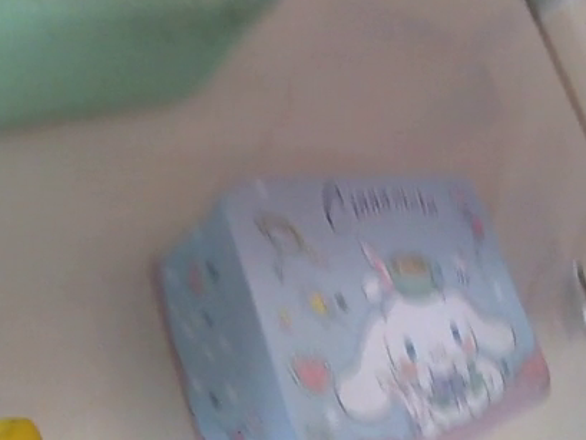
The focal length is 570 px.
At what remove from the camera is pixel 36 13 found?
19.5 cm

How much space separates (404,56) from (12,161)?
353 mm

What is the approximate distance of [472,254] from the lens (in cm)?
29.6

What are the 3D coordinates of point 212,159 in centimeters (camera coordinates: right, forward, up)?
(-4.4, 31.6, 3.3)

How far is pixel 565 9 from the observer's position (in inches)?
31.33

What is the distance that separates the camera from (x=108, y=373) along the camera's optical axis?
234 mm

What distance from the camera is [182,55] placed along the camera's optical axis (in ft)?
0.887

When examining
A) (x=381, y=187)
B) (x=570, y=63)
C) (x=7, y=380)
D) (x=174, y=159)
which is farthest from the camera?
(x=570, y=63)

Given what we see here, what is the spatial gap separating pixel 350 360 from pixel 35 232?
5.60 inches

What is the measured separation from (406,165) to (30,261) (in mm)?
280

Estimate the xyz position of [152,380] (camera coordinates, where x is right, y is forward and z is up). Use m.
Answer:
(-0.061, 0.245, -0.070)

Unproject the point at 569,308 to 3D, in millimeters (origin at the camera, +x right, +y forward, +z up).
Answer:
(247, 489, -79)

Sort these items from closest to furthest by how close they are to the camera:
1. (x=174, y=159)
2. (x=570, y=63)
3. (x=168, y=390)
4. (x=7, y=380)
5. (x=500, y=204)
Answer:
(x=7, y=380), (x=168, y=390), (x=174, y=159), (x=500, y=204), (x=570, y=63)

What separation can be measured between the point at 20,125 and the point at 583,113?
0.722 m

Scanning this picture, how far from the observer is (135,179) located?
0.281 meters

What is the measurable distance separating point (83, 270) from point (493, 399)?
0.195 meters

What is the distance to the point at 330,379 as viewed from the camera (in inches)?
8.17

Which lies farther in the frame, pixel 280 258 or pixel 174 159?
pixel 174 159

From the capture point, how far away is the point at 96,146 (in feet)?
0.907

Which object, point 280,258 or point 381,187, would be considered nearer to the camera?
point 280,258

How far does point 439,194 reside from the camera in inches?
11.78

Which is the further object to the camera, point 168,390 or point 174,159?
point 174,159

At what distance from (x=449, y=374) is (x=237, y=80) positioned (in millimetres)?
216
